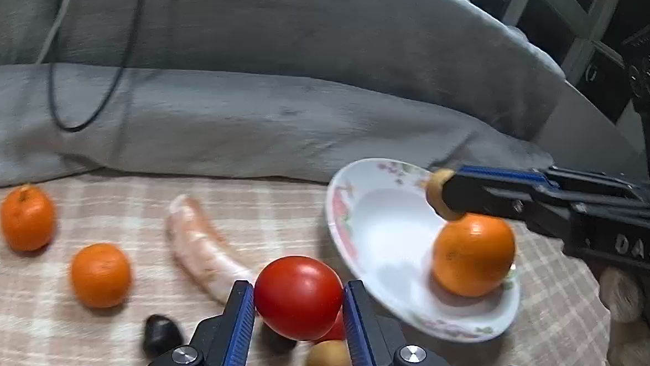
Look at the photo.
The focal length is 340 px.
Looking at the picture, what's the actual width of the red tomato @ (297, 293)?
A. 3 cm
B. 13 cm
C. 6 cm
A

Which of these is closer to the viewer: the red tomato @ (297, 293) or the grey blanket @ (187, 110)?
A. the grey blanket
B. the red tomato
B

